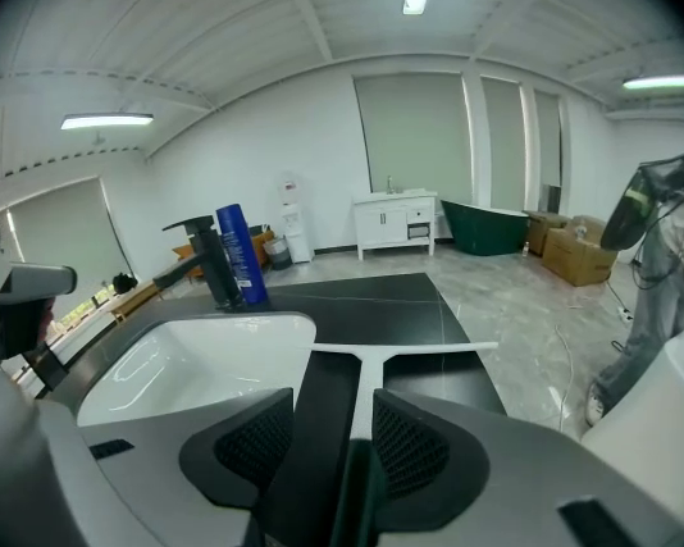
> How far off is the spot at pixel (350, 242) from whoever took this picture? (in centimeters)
Around 291.1 cm
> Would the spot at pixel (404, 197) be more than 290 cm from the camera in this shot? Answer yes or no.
No
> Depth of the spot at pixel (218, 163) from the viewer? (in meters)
Around 2.546 m
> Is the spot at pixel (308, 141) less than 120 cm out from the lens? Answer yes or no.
No
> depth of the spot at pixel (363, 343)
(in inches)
Around 8.8 in
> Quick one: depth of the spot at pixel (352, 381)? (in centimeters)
Around 16.7 cm
